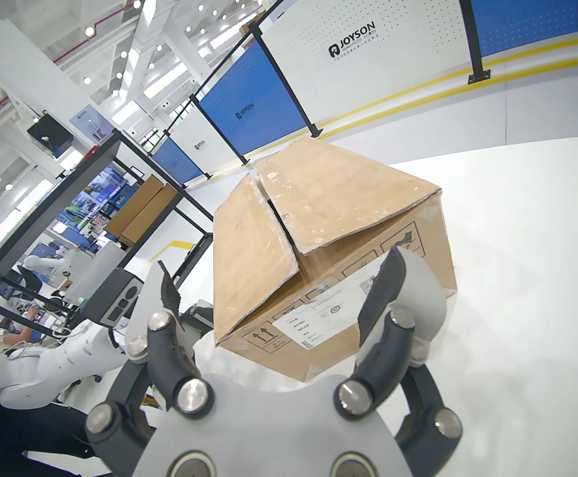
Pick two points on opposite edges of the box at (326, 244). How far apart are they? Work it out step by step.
True span: about 23.8 cm
Edge pixels: (214, 314), (428, 182)
Span in the image = sqrt((428 - 214)^2 + (314 - 182)^2) = 251 px
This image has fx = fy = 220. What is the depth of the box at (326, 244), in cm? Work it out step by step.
Depth = focal length * true span / span in the image = 220 * 23.8 / 251 = 20.9 cm
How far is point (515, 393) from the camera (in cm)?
18.6
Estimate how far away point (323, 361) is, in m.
0.28
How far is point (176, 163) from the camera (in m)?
4.04
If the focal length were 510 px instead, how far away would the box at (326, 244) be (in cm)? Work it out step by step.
Depth = focal length * true span / span in the image = 510 * 23.8 / 251 = 48.4 cm
